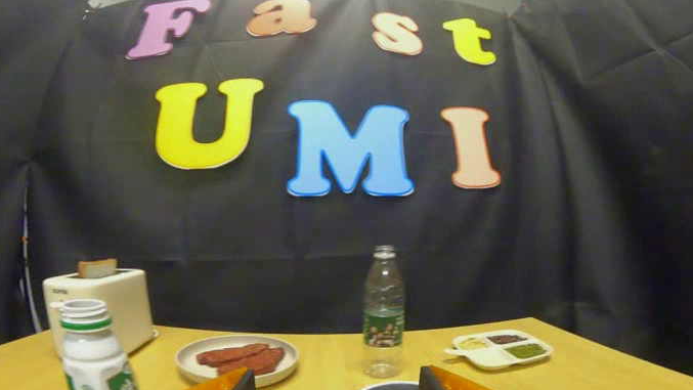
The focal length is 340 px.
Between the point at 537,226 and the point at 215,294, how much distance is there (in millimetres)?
908

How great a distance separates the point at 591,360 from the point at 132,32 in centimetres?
152.3

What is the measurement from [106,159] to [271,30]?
2.115 ft

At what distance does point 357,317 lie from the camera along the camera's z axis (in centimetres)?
77.0

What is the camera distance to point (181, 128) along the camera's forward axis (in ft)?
2.637

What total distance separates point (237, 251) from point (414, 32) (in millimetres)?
942

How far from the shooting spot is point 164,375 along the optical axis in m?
0.356

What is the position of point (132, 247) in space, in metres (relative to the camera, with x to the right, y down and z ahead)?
(-0.541, 0.131, 0.717)

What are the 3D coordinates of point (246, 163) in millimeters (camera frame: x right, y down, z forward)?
(-248, -96, 810)

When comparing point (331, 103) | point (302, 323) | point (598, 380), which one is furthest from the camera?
point (331, 103)

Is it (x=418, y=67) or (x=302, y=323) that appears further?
(x=418, y=67)

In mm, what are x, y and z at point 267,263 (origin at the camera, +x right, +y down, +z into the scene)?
(-188, 183, 765)

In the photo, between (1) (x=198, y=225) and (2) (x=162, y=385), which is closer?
(2) (x=162, y=385)

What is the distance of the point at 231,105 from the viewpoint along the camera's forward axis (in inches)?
32.99

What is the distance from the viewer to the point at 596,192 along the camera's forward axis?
82.1 cm

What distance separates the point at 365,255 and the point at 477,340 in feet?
1.246

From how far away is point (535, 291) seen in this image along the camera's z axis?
843 mm

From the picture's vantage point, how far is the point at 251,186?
799mm

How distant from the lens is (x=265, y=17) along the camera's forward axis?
0.921 m

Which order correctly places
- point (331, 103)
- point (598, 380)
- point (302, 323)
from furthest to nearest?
1. point (331, 103)
2. point (302, 323)
3. point (598, 380)

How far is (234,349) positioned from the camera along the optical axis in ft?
1.379

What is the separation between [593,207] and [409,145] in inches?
23.55
